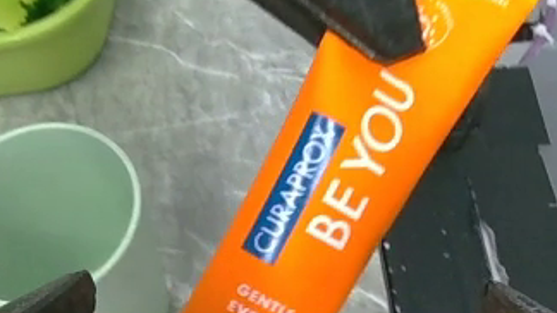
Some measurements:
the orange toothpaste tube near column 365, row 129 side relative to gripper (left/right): right
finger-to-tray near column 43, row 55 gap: 13.5 inches
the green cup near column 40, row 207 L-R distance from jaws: left 5.2 inches
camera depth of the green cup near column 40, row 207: 13.3 inches
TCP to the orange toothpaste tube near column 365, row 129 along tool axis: 0.8 inches
